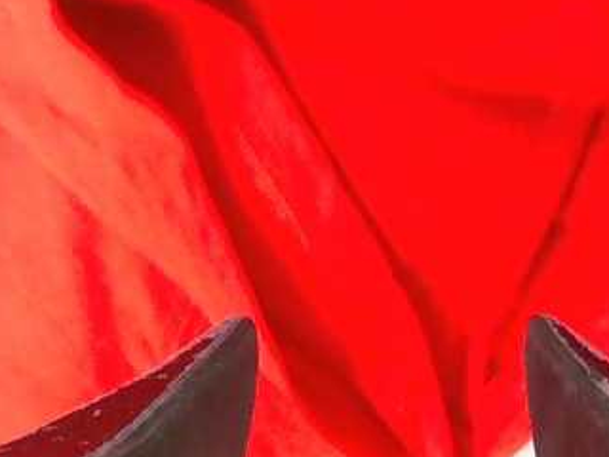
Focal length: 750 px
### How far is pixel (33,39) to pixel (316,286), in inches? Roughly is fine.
3 in

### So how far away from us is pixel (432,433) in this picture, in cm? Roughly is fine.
19 cm

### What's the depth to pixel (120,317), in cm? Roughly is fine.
22 cm

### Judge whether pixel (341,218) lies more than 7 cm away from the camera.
yes

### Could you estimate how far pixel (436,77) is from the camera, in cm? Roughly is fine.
17 cm

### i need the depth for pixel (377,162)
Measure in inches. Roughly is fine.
7 in

